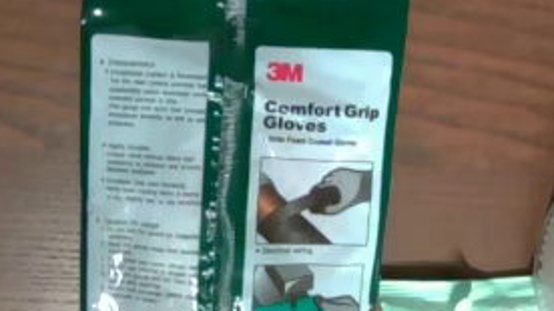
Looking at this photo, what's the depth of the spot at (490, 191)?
31.6 cm.
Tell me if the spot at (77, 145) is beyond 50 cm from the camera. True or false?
False.
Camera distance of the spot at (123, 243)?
28.5 cm.
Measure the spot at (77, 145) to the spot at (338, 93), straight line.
11.7 cm.
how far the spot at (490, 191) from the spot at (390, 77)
7.8 cm.
